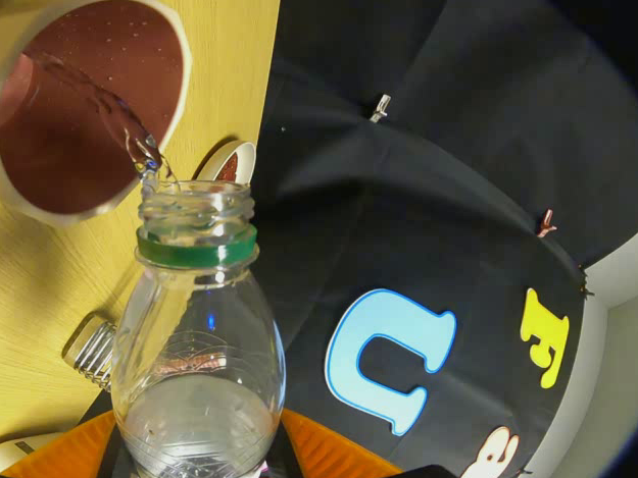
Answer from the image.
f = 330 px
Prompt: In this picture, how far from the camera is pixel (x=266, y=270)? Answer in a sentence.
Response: The camera sees pixel (x=266, y=270) at a depth of 68.7 centimetres.

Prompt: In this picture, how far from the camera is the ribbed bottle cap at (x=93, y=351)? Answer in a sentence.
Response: The camera sees the ribbed bottle cap at (x=93, y=351) at a depth of 27.6 centimetres.

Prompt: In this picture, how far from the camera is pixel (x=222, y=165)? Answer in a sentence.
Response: The camera sees pixel (x=222, y=165) at a depth of 45.0 centimetres.

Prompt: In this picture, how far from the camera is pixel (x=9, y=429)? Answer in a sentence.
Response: The camera sees pixel (x=9, y=429) at a depth of 18.6 centimetres.

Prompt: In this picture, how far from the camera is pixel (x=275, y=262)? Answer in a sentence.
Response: The camera sees pixel (x=275, y=262) at a depth of 70.3 centimetres.

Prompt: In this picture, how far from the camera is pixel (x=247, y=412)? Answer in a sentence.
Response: The camera sees pixel (x=247, y=412) at a depth of 8.9 centimetres.

